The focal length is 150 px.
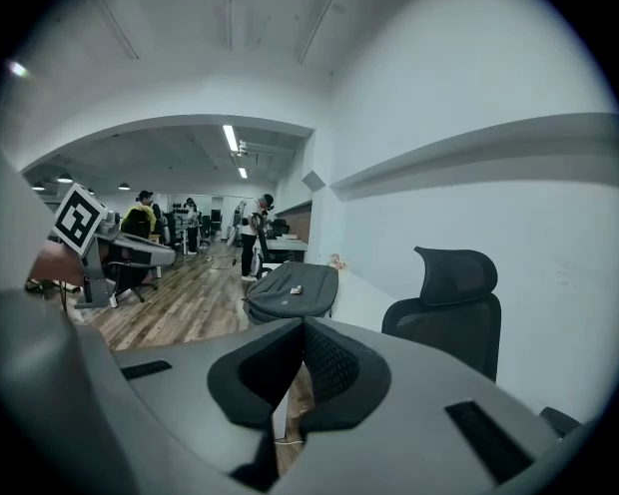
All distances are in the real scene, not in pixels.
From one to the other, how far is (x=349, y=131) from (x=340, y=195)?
0.602 metres

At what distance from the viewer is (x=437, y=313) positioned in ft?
0.980

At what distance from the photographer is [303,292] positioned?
0.575m

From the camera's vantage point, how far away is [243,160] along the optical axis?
3.666 metres

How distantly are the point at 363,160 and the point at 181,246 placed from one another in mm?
4831

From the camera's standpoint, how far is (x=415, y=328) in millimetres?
286

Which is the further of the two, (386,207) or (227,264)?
(227,264)

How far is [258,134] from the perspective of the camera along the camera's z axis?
280.4 centimetres

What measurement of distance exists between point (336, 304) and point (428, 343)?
1.164 ft

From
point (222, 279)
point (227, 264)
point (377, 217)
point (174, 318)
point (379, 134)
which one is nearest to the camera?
point (379, 134)

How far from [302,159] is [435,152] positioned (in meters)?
2.491

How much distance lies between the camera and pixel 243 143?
2690 millimetres

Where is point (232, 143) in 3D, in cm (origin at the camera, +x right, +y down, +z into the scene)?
(-169.1, -228.3, 268.0)

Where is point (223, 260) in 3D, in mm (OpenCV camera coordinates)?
(-2075, 332, 3328)

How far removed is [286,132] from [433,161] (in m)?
1.520

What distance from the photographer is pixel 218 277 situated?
2.361 meters

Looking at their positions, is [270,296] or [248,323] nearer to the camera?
[270,296]

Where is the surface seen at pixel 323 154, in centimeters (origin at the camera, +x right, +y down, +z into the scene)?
(14.5, -92.2, 134.2)

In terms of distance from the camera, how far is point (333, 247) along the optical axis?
1529mm

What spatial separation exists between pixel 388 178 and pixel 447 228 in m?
0.521

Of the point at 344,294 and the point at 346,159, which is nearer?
the point at 344,294

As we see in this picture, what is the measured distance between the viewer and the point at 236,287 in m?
2.128

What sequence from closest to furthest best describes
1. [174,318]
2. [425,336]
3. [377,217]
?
[425,336], [377,217], [174,318]
